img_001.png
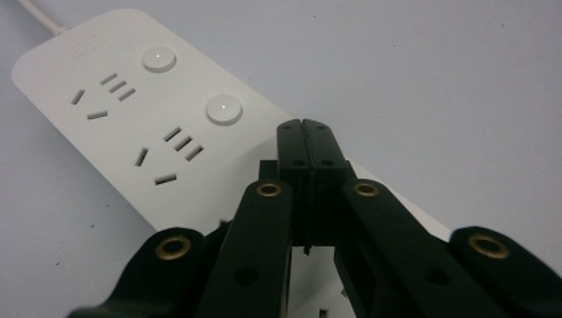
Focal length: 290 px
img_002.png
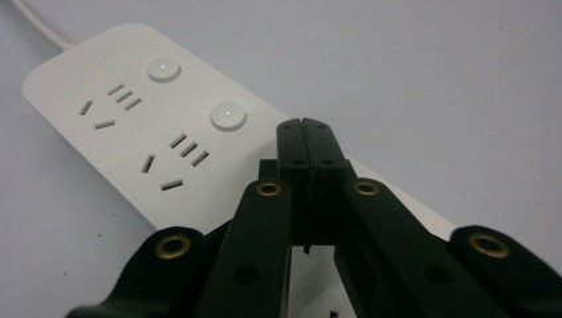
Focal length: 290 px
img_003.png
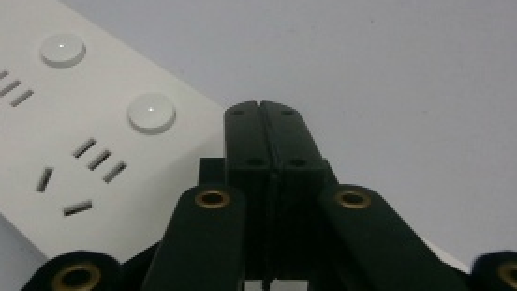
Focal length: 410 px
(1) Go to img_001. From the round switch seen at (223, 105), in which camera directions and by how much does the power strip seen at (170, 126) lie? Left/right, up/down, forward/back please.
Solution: 20 millimeters to the left, 9 millimeters down, 4 millimeters back.
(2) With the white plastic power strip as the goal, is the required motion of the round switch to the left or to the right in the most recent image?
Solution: Left.
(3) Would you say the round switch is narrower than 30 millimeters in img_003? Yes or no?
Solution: Yes.
